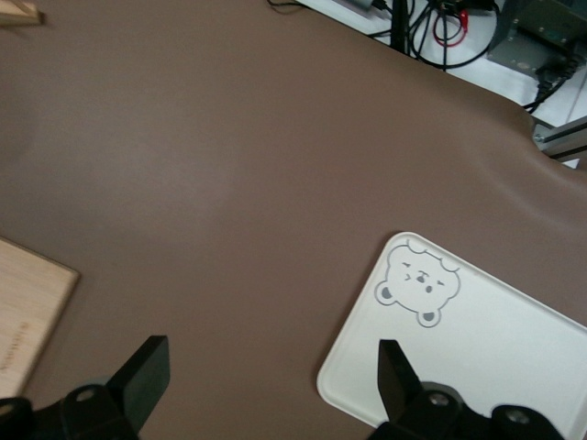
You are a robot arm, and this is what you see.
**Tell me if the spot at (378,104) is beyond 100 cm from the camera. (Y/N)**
N

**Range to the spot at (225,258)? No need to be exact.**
50 cm

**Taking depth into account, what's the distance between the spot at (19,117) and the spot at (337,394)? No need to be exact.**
59 cm

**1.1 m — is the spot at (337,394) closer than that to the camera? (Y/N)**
Y

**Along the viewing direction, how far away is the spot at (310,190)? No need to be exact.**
51 cm

